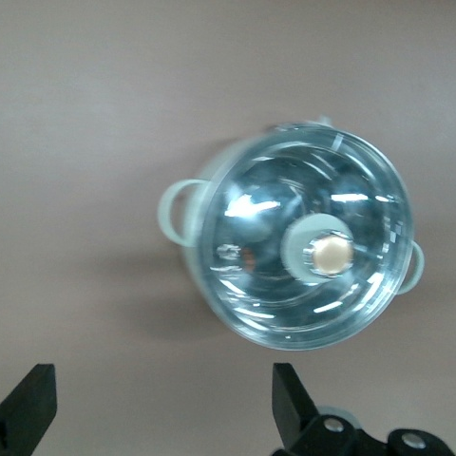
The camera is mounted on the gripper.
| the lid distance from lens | 13.6 inches. |
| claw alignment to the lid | Right by 4.6 inches; up by 0.9 inches. |
